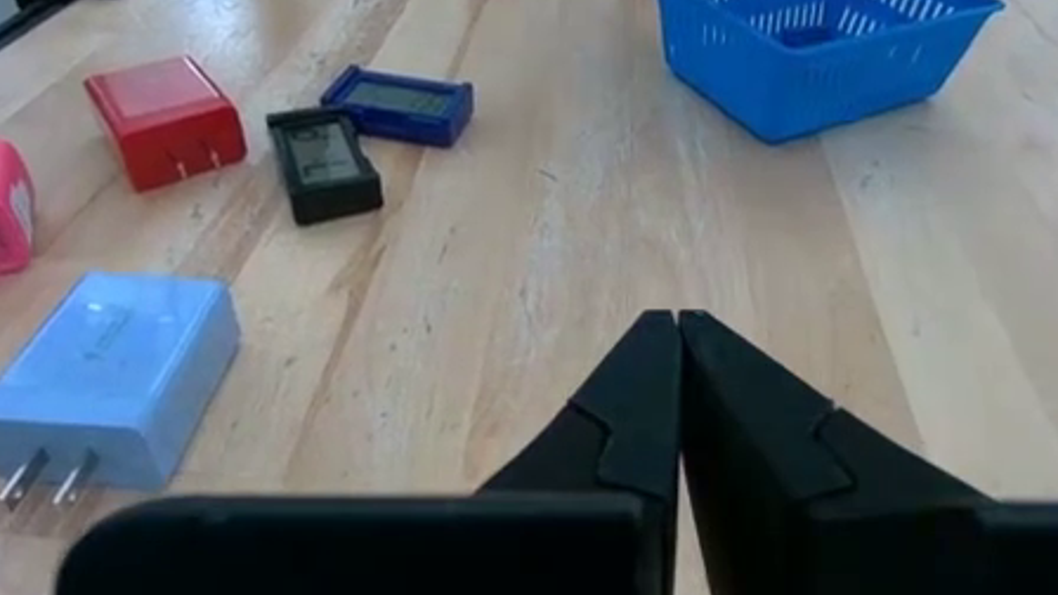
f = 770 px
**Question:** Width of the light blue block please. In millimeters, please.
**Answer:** 47 millimetres

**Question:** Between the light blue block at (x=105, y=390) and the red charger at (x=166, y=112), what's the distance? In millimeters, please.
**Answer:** 145 millimetres

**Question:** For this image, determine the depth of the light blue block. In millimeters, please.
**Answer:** 195 millimetres

